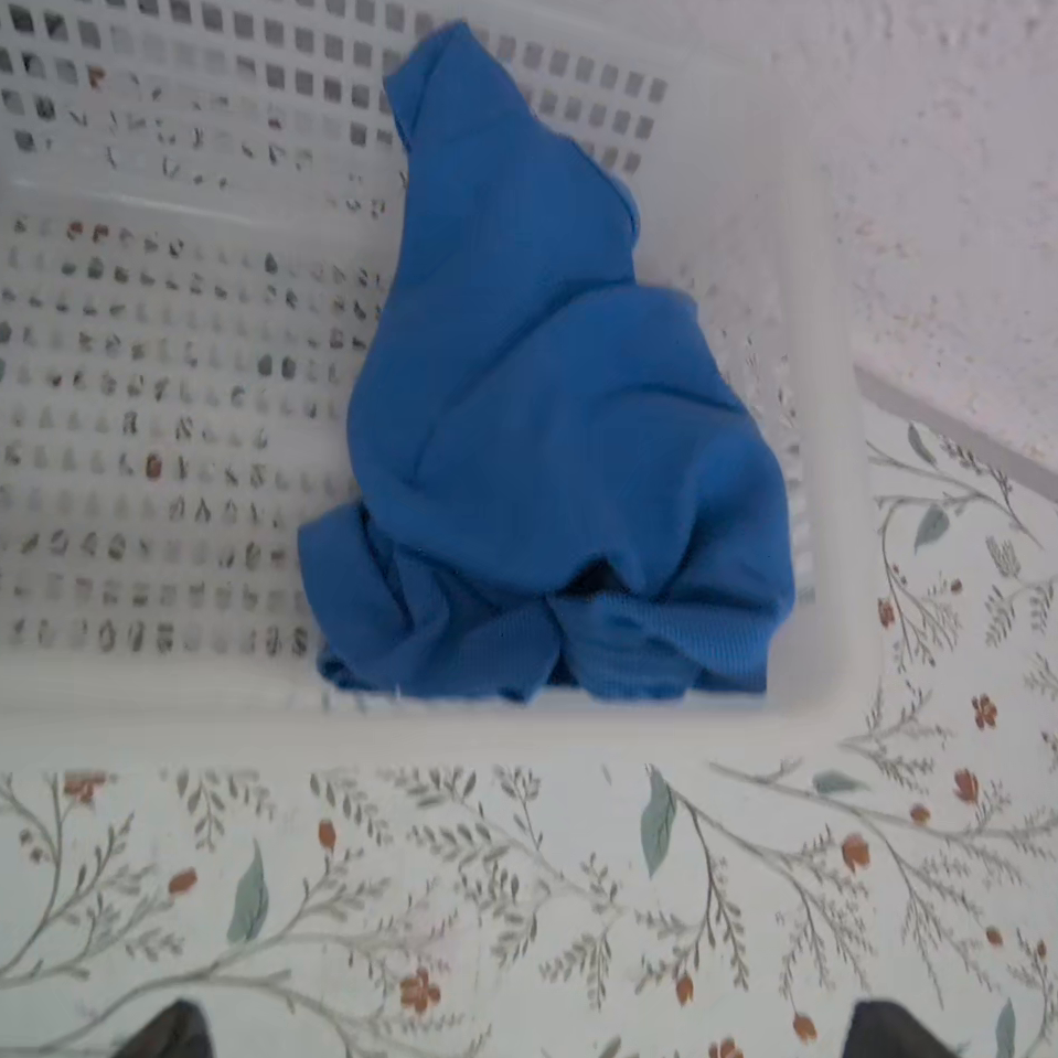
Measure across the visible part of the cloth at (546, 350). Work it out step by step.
Actual size ≈ 19.4 cm
Edge pixels: (546, 129), (546, 683)
Apparent size = 683 - 129 = 554 px
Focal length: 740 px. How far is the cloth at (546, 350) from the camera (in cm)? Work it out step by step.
Depth = focal length × actual size / apparent size = 740 × 19.4 / 554 = 25.9 cm
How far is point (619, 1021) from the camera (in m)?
0.29
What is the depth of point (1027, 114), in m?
0.31
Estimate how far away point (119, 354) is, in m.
0.30
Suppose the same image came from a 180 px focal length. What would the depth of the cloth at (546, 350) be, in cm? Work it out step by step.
Depth = focal length × actual size / apparent size = 180 × 19.4 / 554 = 6.3 cm
